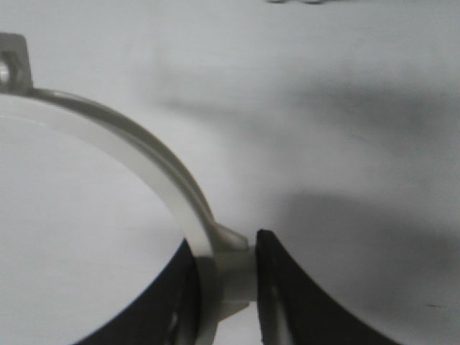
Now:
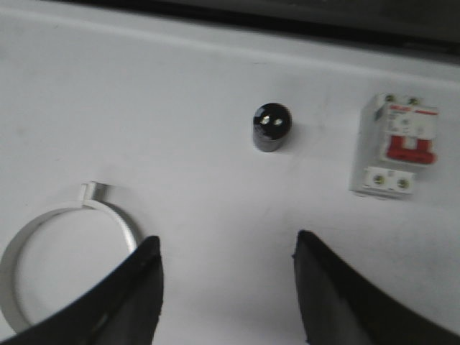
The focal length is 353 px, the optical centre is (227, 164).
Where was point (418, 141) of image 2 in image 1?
out of view
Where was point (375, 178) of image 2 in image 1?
out of view
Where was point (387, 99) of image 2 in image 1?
out of view
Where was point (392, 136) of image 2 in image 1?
out of view
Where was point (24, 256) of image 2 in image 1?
out of view
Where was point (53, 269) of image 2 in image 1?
out of view
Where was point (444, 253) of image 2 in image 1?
[431, 86]
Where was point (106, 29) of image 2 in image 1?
out of view
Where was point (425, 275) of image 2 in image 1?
[396, 127]
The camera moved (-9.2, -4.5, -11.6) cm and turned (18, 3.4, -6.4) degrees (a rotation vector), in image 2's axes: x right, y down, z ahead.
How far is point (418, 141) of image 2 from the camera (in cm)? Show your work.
Match in image 1: out of view, so can't triangulate
Estimated depth ≈ 24.2 cm
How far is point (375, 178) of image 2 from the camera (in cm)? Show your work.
Match in image 1: out of view, so can't triangulate
Estimated depth ≈ 26.6 cm
